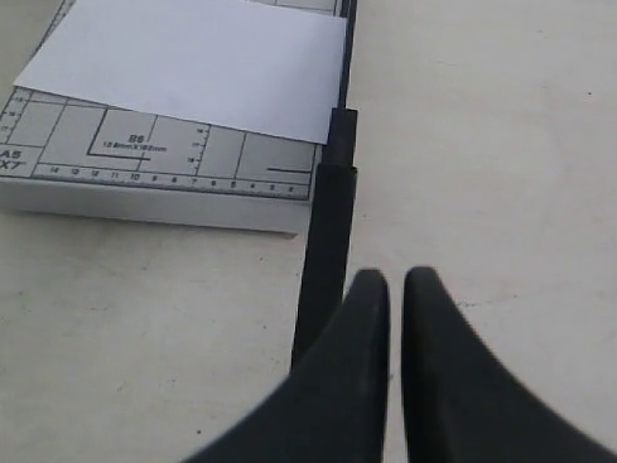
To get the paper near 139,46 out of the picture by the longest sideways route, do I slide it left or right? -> right
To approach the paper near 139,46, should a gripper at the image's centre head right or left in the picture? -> left
